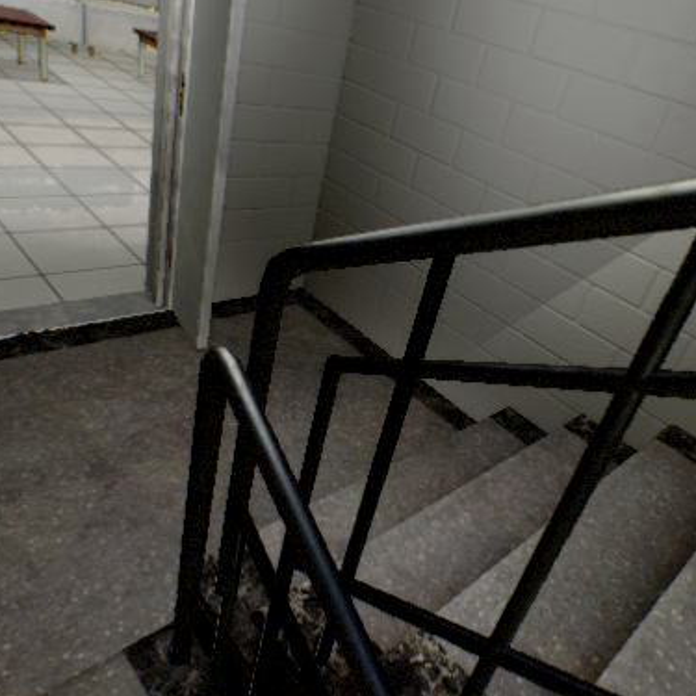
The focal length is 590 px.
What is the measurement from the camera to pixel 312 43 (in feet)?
8.87

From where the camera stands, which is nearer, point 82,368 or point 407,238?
point 407,238

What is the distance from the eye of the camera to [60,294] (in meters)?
2.93

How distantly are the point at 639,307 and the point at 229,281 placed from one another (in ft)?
6.56

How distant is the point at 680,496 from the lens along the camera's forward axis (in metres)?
1.68

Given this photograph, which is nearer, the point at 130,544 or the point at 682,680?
the point at 682,680

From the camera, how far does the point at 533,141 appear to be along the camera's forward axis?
220 centimetres

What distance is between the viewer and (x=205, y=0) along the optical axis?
7.27ft

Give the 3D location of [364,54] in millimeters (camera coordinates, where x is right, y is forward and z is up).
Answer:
(90, 2757, 1388)

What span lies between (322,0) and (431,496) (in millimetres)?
2178

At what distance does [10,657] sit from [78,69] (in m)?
7.13

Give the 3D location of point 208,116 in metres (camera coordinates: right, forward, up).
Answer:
(-0.52, 2.31, 0.90)

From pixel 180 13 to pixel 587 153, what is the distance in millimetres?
1659

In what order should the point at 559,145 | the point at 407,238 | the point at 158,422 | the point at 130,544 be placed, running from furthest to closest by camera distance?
the point at 158,422
the point at 559,145
the point at 130,544
the point at 407,238

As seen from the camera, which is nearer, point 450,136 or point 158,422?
point 158,422

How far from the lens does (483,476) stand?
1.86 m

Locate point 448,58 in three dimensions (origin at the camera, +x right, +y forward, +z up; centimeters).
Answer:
(43, 241, 121)

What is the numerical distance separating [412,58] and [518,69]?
56cm

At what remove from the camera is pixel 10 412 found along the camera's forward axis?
7.27 feet

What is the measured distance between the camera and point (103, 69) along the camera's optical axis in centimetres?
733

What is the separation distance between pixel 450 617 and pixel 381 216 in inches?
81.5

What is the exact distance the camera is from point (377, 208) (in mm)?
2906

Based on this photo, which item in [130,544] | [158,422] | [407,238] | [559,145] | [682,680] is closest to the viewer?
[407,238]
